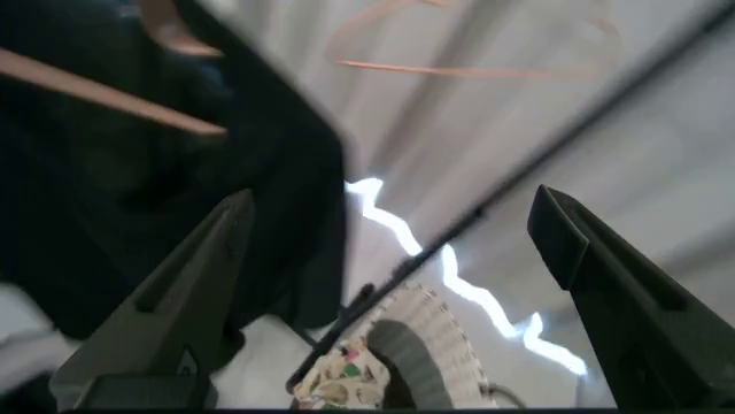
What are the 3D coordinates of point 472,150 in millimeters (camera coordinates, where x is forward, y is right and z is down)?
(978, 286, -153)

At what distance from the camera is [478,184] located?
102.3cm

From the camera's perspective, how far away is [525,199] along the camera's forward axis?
0.958 meters

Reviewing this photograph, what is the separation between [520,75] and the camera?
2.667 feet

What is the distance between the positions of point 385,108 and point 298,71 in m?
0.317

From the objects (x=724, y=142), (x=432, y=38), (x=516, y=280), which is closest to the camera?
(x=724, y=142)

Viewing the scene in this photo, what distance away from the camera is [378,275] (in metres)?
1.262

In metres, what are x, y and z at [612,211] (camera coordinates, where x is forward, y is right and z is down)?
(0.849, 0.575, 0.007)

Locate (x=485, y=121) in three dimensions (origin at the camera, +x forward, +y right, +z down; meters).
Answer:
(0.919, 0.301, -0.215)

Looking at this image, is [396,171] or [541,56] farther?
[396,171]

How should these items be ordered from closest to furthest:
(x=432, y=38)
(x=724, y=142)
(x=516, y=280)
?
(x=724, y=142) → (x=432, y=38) → (x=516, y=280)

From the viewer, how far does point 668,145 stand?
732 millimetres

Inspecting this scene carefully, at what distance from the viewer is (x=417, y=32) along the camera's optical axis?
0.888 meters

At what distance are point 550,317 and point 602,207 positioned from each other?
0.423m

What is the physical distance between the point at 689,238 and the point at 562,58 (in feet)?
1.589

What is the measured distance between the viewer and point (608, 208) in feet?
2.794

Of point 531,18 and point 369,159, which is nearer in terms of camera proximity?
point 531,18

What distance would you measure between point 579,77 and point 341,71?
0.608m

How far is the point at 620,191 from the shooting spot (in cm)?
82.0

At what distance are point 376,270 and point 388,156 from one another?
1.285 feet

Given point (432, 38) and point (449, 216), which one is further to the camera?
point (449, 216)

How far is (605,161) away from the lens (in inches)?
31.77

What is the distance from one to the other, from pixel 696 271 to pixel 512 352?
0.618 metres
